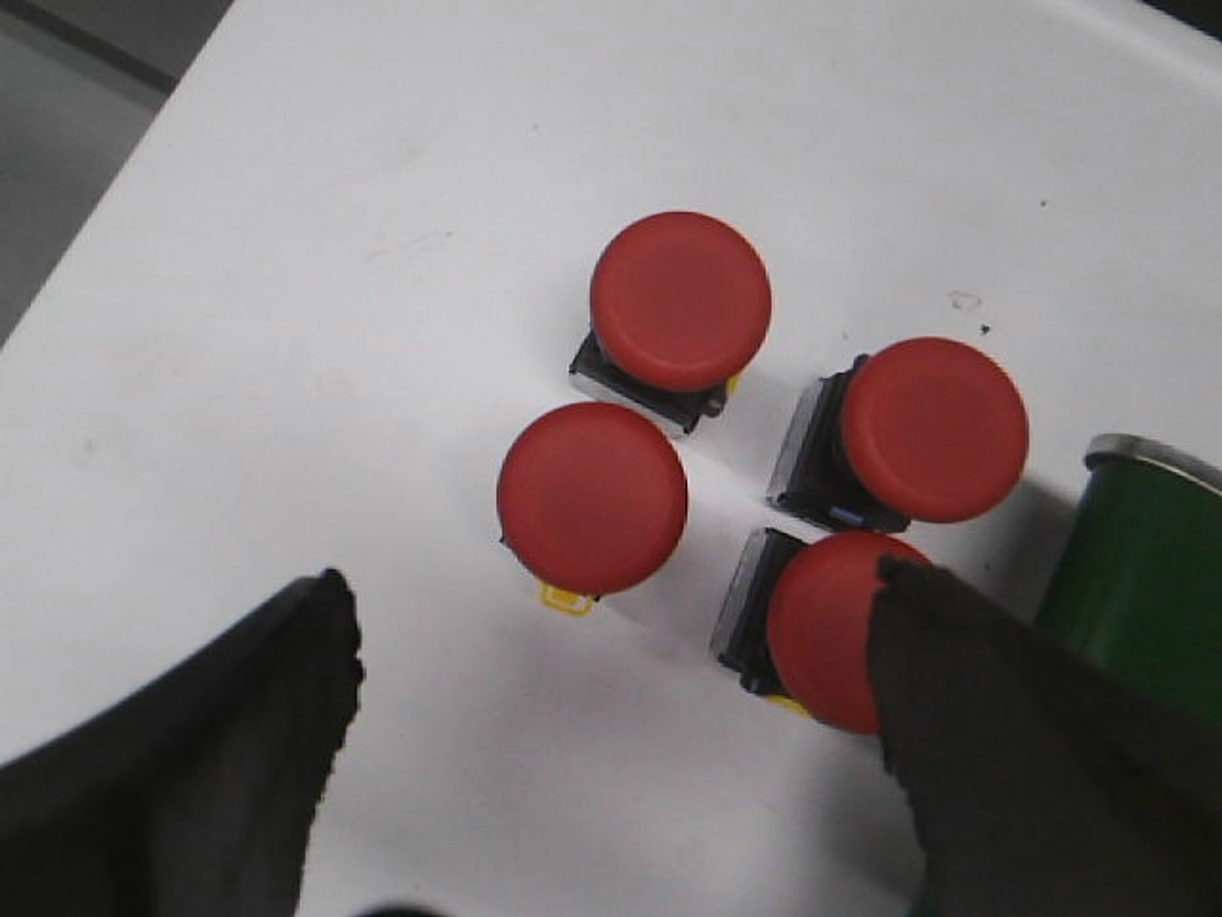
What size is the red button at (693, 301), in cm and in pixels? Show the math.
True size ~ 3.7 cm
Edge pixels: (592, 301), (770, 301)
Apparent size = 770 - 592 = 178 px
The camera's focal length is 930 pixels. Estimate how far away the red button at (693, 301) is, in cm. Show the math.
Distance from the camera = focal length * true size / apparent size = 930 * 3.7 / 178 = 19.3 cm
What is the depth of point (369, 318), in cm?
26.5
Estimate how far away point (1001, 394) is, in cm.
19.4
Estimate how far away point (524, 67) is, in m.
0.281
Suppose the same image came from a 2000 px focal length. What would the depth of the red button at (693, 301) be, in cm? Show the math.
Distance from the camera = focal length * true size / apparent size = 2000 * 3.7 / 178 = 41.6 cm
